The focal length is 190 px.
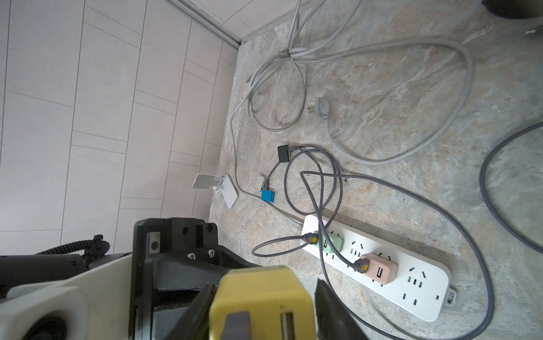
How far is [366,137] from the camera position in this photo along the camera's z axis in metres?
0.364

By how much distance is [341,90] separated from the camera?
410 millimetres

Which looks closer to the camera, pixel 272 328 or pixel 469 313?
pixel 272 328

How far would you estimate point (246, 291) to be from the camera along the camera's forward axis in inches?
3.06

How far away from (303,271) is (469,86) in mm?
412

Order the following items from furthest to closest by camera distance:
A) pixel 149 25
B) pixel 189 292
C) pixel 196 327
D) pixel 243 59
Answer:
pixel 243 59, pixel 149 25, pixel 189 292, pixel 196 327

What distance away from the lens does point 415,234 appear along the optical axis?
11.69 inches

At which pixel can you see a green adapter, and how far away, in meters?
(339, 242), 0.344 meters

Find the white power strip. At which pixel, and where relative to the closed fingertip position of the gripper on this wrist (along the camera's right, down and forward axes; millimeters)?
(417, 282), offset (219, 84, 174)

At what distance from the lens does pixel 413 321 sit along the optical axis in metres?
0.289

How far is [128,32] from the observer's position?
561 millimetres

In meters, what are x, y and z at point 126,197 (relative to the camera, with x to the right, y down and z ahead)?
(-0.470, 0.056, 0.656)

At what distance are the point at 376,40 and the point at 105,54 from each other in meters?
0.698

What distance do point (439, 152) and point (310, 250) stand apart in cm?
26.9

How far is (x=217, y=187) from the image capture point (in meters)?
0.714

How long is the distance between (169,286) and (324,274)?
32.7 cm

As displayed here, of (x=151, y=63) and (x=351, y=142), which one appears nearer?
(x=351, y=142)

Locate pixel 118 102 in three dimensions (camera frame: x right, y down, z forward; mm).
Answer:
(-447, -226, 587)

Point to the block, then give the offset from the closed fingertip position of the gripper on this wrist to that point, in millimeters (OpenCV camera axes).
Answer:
(259, 294), offset (-2, -9, -21)

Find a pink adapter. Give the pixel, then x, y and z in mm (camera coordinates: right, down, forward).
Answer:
(379, 271), at (164, 119, 266)

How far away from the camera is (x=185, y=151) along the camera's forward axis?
0.740 metres
